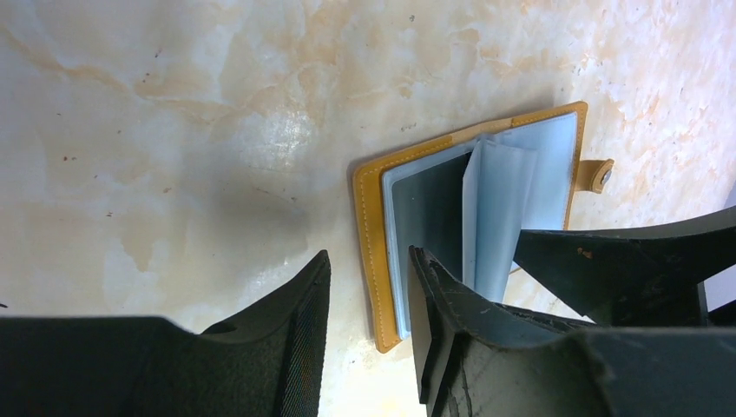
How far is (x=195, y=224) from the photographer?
129 millimetres

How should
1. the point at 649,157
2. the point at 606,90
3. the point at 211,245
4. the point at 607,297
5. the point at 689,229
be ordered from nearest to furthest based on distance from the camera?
the point at 211,245 → the point at 689,229 → the point at 607,297 → the point at 606,90 → the point at 649,157

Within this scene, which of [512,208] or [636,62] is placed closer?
[512,208]

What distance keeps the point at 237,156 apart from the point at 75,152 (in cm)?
4.5

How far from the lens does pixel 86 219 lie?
110 millimetres

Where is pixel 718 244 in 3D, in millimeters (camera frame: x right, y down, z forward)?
(146, 15, 157)

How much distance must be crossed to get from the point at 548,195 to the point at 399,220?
12.3 cm

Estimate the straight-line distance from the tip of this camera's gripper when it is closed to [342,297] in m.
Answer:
0.040

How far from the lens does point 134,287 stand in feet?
0.404

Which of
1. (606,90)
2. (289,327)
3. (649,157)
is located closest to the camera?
(289,327)

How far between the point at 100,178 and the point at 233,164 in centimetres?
3.9

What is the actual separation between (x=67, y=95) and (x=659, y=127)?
42.6cm

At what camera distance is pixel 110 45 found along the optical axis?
10.1cm

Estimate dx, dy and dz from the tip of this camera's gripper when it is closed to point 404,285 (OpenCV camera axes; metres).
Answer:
(0.015, 0.020, 0.044)

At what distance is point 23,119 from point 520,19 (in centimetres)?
20.6

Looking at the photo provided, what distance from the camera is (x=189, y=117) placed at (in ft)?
0.386

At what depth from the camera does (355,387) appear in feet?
0.668

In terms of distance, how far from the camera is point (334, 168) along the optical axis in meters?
0.154

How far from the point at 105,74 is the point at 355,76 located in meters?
0.082

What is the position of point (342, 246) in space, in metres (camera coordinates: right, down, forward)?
(-0.014, 0.017, 0.169)

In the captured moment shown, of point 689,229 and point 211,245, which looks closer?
point 211,245

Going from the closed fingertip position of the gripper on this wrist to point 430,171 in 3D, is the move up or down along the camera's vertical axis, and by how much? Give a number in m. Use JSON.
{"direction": "up", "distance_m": 0.037}

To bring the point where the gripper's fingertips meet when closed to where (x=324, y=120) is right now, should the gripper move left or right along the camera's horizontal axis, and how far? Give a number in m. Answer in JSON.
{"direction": "left", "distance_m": 0.019}

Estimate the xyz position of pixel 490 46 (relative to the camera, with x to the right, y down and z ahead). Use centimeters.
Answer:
(5.8, -8.0, 18.5)

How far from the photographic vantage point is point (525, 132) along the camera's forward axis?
8.35 inches

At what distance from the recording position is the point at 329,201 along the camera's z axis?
158 mm

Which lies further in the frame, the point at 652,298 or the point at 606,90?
the point at 606,90
